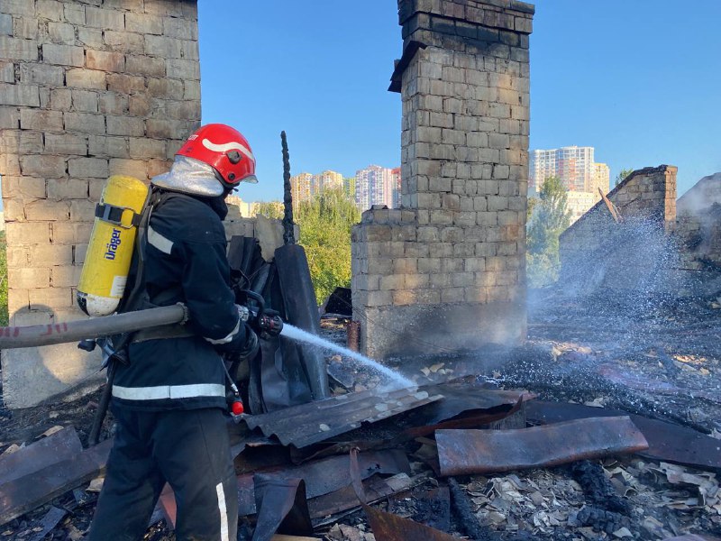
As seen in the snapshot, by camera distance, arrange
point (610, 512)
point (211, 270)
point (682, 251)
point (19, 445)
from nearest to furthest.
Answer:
point (211, 270) → point (610, 512) → point (19, 445) → point (682, 251)

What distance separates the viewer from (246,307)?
2.70 meters

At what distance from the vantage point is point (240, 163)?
258 cm

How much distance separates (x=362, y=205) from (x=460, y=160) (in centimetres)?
5458

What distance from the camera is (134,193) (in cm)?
233

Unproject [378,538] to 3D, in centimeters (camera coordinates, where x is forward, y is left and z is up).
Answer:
(258, -10, -145)

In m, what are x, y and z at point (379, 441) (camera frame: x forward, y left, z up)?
(3.63, -0.15, -1.30)

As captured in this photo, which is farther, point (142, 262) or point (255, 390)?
point (255, 390)

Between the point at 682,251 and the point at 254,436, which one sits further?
the point at 682,251

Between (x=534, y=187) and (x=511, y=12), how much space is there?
6617cm

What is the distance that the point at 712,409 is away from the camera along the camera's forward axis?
4867mm

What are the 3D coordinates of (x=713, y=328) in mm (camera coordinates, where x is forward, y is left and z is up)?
(9211, -6829, -1125)

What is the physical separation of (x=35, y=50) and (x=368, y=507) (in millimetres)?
4757

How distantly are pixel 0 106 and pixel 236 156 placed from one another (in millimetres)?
3181

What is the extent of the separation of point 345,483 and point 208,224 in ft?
6.76

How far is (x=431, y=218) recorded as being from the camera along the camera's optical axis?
633 cm

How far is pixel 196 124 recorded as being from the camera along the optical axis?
4.89 meters

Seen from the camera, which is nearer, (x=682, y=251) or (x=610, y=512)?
(x=610, y=512)

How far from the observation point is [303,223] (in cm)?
3244

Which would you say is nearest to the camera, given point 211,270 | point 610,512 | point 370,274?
point 211,270

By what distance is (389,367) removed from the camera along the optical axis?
6113mm

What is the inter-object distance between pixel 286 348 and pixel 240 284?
1.97 meters

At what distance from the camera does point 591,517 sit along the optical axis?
3.04m
